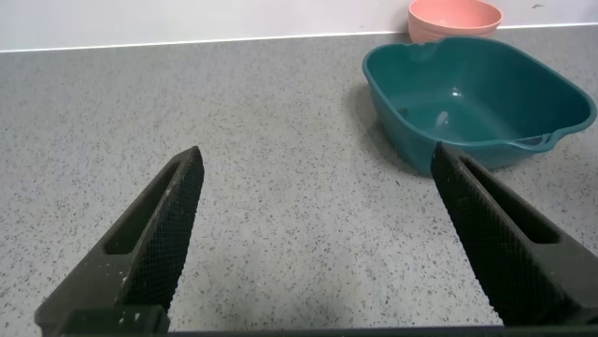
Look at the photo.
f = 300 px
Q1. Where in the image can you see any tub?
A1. (476, 103)

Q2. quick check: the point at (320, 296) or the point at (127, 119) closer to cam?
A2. The point at (320, 296)

